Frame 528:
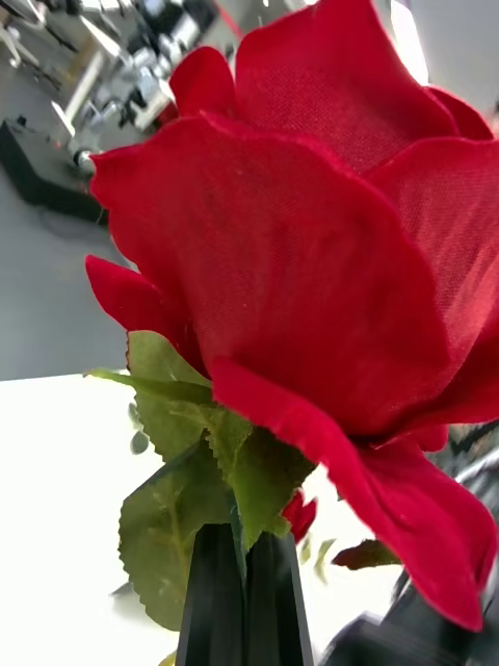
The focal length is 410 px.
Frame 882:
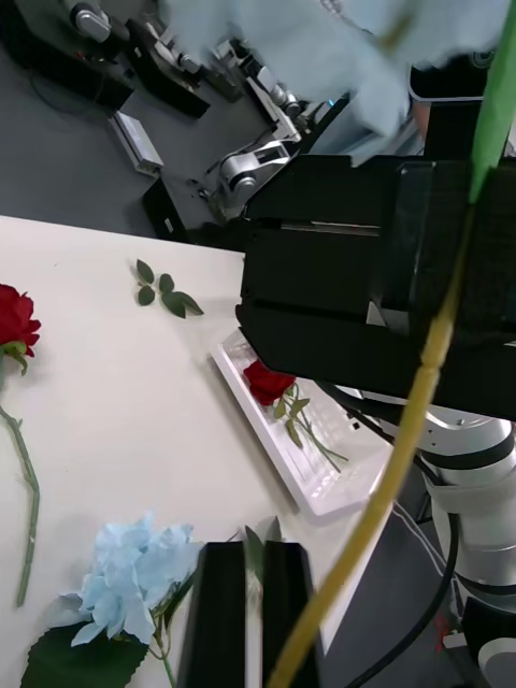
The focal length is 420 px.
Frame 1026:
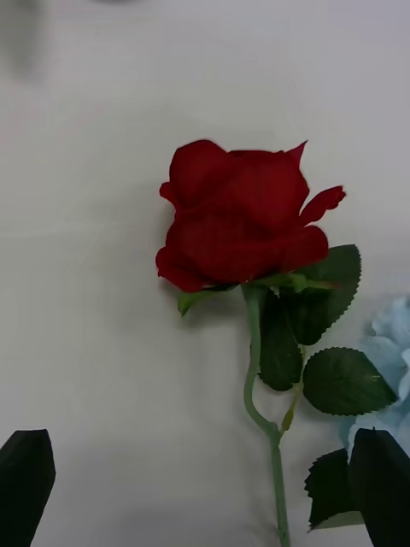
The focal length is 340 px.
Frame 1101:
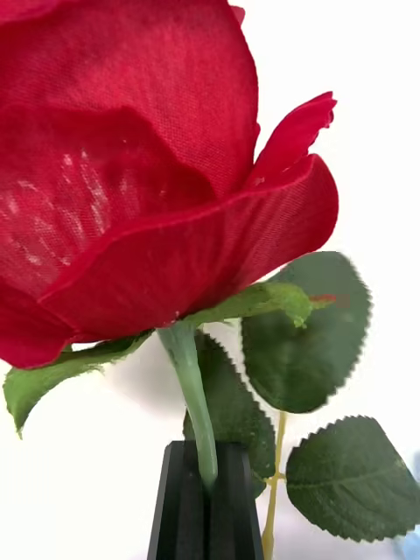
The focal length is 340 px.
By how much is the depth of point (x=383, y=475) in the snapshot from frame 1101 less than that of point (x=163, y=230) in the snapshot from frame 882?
2.10 metres
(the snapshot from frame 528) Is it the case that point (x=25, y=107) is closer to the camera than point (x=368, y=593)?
no
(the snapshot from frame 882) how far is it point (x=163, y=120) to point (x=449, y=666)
3.87 metres
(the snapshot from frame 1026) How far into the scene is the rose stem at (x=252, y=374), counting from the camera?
0.19 metres
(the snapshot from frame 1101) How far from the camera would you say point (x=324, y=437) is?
0.15 metres
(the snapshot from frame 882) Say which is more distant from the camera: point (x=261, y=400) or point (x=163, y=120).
point (x=163, y=120)
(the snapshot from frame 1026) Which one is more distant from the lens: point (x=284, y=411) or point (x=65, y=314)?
point (x=284, y=411)
